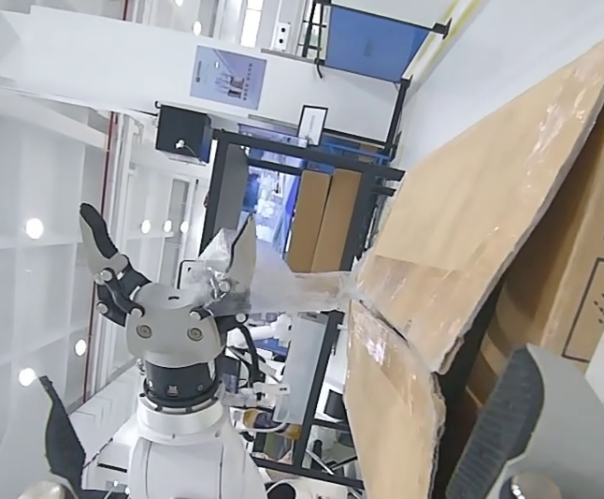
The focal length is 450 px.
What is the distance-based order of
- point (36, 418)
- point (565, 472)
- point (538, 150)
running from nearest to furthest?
point (565, 472)
point (36, 418)
point (538, 150)

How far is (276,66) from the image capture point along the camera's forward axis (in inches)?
172.55

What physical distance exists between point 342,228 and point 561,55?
1.463 m

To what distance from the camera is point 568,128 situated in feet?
0.501

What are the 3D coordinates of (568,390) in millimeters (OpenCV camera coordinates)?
(50, 26, 81)

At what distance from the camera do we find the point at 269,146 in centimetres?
102.9

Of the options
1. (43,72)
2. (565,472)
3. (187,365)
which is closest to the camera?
(565,472)

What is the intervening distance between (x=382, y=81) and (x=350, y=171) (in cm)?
382.2

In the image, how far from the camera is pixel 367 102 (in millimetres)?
4527

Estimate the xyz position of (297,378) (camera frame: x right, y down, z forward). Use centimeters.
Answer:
(-1.0, 31.6, 106.6)

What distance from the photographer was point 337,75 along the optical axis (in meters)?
4.536

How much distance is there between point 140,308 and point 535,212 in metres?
0.264

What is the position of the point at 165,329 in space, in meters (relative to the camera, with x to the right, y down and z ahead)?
(-0.098, 0.059, 0.322)

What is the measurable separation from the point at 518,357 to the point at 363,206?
0.953 metres

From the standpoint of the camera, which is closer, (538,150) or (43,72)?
(538,150)

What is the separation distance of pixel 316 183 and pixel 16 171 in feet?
13.881

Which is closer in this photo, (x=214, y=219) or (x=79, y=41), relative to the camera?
(x=214, y=219)

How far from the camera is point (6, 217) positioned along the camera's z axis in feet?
13.852

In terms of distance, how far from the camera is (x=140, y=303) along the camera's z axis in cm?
32.4

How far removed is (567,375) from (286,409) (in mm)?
1075

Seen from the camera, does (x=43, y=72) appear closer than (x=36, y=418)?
No

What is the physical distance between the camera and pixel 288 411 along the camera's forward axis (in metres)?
1.088

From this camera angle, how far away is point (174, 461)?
35.0cm
